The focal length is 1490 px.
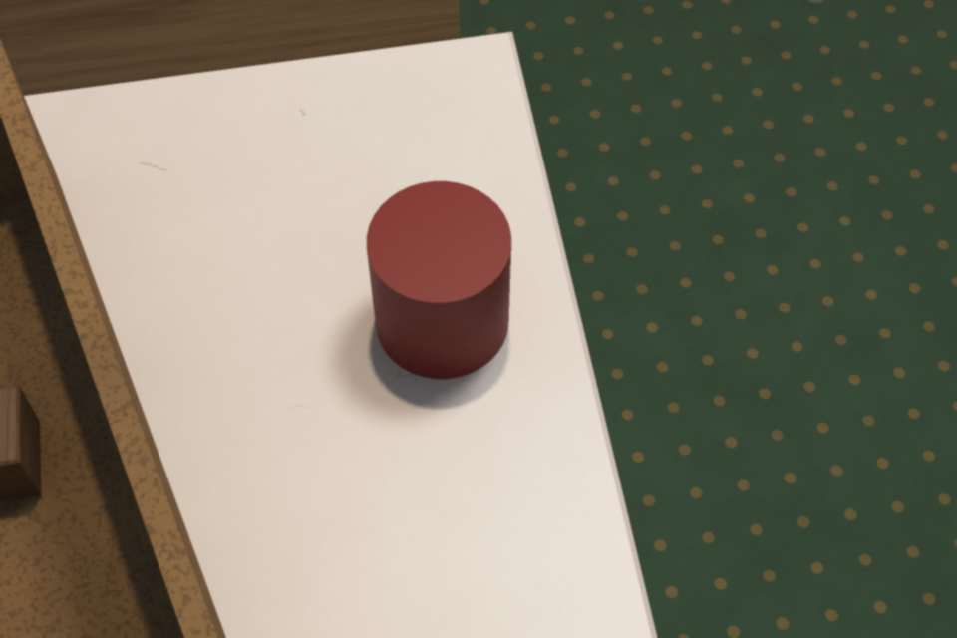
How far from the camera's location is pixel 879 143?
5.050 ft

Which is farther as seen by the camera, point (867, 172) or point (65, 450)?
point (867, 172)

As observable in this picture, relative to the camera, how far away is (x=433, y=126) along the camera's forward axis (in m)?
0.544

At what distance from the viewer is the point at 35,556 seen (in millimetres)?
456

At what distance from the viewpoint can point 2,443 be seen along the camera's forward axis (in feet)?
1.466

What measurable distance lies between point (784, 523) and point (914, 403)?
7.10 inches

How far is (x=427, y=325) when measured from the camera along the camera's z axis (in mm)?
461

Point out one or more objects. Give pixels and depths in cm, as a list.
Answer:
- cylinder (440, 278): 45.3 cm

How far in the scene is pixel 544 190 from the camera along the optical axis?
52.9 cm

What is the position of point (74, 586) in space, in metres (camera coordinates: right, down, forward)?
(-0.123, 0.081, 0.451)

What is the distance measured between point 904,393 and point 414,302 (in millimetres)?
1032

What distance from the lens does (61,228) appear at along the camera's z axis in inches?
16.97

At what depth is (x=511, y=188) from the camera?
53.0 cm

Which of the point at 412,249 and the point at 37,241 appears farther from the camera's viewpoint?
the point at 37,241

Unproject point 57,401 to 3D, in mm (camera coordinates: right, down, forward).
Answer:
(-137, 27, 483)

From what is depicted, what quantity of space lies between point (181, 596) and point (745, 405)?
1061 mm

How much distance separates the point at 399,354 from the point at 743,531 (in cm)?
89.3
